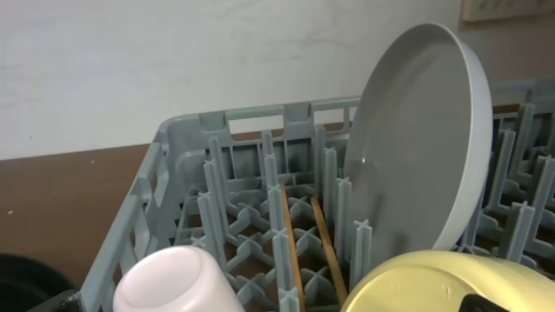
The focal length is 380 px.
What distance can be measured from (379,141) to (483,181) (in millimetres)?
144

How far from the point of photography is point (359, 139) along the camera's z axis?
1.226ft

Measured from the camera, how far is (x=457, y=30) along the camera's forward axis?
0.609 meters

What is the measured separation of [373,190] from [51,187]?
1.449 feet

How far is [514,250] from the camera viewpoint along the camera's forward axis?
11.28 inches

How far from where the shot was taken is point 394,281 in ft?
0.585

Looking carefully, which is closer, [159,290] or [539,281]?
[539,281]

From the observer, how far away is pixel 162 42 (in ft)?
1.857

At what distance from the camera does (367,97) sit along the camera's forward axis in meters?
0.361

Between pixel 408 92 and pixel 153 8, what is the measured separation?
1.303ft

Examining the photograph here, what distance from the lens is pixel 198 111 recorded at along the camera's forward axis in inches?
24.33

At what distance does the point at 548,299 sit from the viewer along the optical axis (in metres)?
0.146

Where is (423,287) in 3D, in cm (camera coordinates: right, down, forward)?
(6.5, 5.8, 16.8)

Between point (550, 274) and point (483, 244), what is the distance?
0.178 ft

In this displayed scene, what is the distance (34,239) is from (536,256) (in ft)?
1.663

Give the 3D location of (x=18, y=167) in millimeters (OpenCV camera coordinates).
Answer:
(-414, 19, 591)

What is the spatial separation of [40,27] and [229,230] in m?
0.420

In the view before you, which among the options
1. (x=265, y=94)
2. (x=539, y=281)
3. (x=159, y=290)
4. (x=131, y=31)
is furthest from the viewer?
(x=265, y=94)

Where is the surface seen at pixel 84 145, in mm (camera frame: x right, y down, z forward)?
(-321, -18, 623)

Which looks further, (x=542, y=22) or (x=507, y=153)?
(x=542, y=22)

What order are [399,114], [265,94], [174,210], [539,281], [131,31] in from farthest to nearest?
1. [265,94]
2. [131,31]
3. [174,210]
4. [399,114]
5. [539,281]

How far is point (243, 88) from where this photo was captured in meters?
0.610

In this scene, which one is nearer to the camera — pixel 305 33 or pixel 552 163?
pixel 552 163
